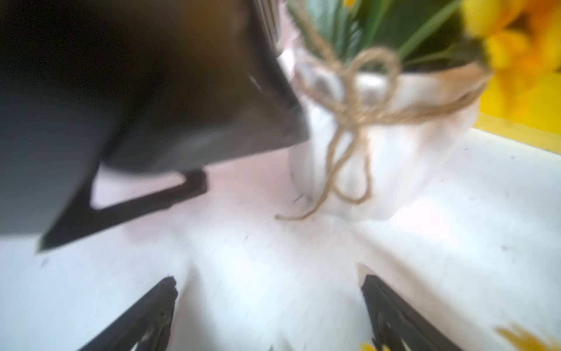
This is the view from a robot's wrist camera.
Q: I want to know how far point (260, 220) is from the camera. I need it in cm.
A: 13.3
Q: Estimate the real-world distance between point (398, 310) and point (208, 289). I need it in cm.
A: 9.0
Q: Say which is nearer to the lens: point (216, 336) or point (70, 276).
A: point (216, 336)
Q: How far from point (103, 323) is point (260, 220)? I need it in cm.
A: 9.7
Q: How far back is point (370, 235) relative to point (398, 310), as seen by the camera? I need it in cm.
A: 4.9
Q: Give the depth of point (208, 289) relative to the camera. I need it in cm.
A: 10.8
Q: Compute the depth of point (103, 323) in camera coordinates. I need it in cm.
A: 10.3
